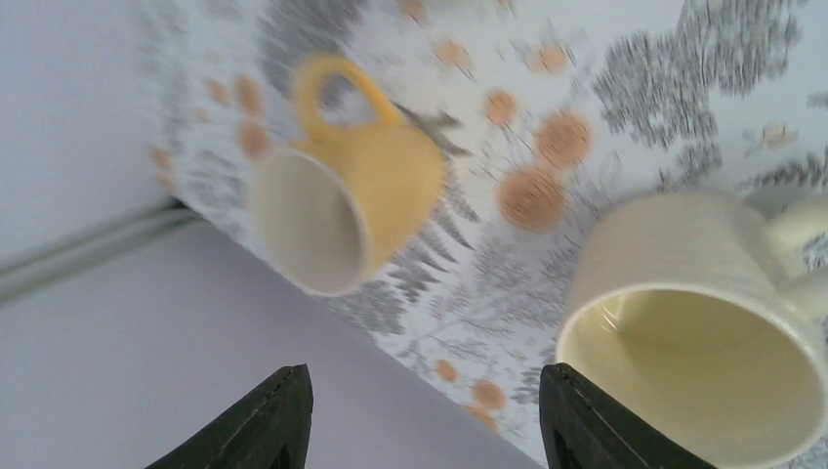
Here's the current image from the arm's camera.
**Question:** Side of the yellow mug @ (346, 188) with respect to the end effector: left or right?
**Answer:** Compared with the jaws, the yellow mug @ (346, 188) is off to the left.

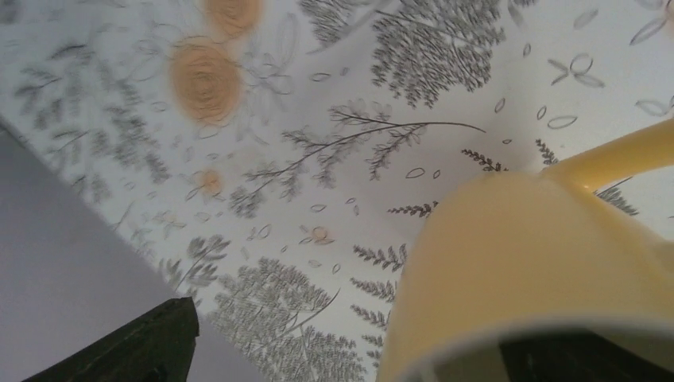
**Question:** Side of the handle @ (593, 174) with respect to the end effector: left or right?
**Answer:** Compared with the jaws, the handle @ (593, 174) is off to the right.

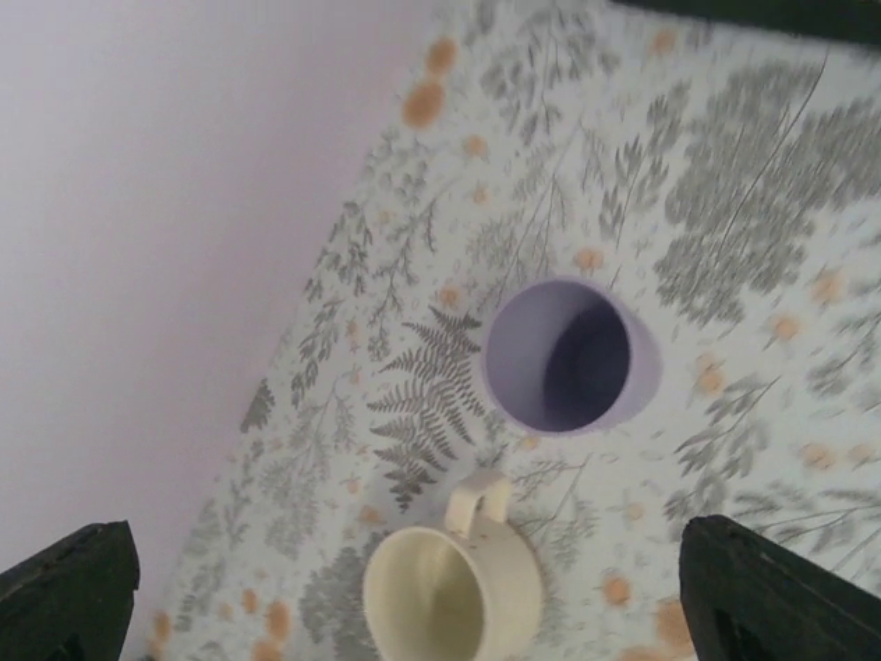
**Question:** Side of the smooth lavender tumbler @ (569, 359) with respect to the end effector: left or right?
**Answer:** Compared with the jaws, the smooth lavender tumbler @ (569, 359) is off to the right.

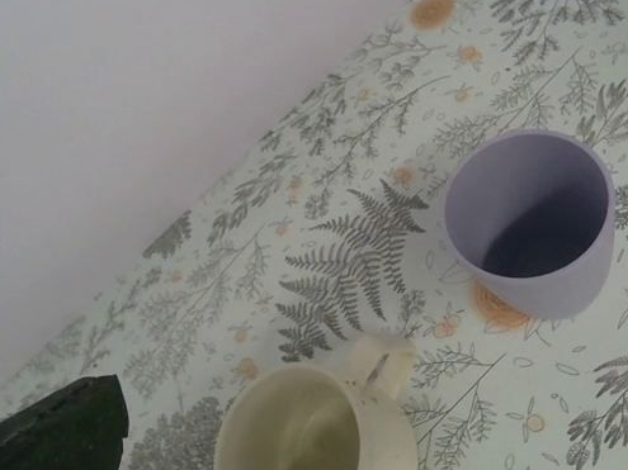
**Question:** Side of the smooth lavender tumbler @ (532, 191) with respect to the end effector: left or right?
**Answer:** Compared with the jaws, the smooth lavender tumbler @ (532, 191) is off to the right.

